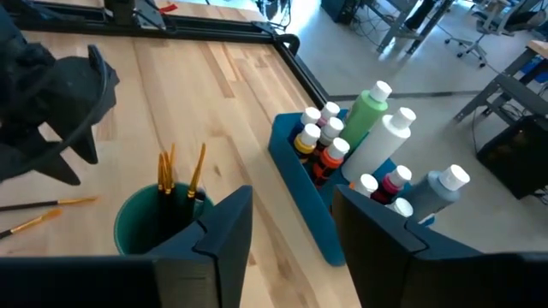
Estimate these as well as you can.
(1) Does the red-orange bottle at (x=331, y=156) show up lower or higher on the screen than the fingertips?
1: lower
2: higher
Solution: 2
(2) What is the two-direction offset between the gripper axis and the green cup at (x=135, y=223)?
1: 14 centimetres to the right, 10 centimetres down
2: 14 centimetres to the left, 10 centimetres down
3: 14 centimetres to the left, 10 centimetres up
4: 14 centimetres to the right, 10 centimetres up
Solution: 2
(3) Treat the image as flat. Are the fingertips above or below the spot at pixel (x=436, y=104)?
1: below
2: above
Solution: 1
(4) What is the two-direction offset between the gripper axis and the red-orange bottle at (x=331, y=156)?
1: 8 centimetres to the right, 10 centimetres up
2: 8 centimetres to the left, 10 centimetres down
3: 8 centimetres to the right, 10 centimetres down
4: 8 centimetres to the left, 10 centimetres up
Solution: 3
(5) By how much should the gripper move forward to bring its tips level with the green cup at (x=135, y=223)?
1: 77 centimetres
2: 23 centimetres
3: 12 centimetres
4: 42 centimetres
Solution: 3
